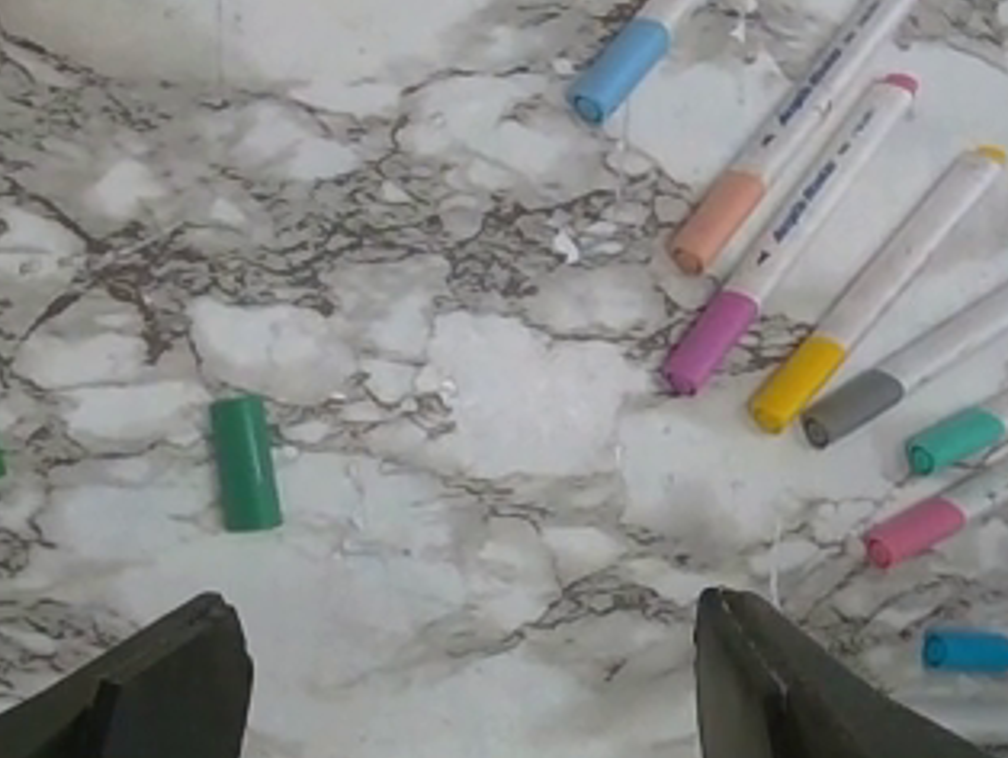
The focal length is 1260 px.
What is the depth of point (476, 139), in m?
0.318
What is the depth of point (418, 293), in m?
0.311
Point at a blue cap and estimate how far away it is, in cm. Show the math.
Location: (640, 43)
Opposite edges: (578, 113), (661, 24)
Size in the image = √((661 − 578)² + (113 − 24)²) = 122 px
Actual size ≈ 3.3 cm
Distance from the camera = focal length × actual size / size in the image = 1260 × 3.3 / 122 = 34.1 cm
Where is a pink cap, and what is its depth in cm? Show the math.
Location: (720, 326)
Opposite edges: (671, 389), (744, 295)
Size in the image = √((744 − 671)² + (389 − 295)²) = 119 px
Actual size ≈ 3.3 cm
Distance from the camera = focal length × actual size / size in the image = 1260 × 3.3 / 119 = 34.9 cm
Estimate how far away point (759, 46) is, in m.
0.359
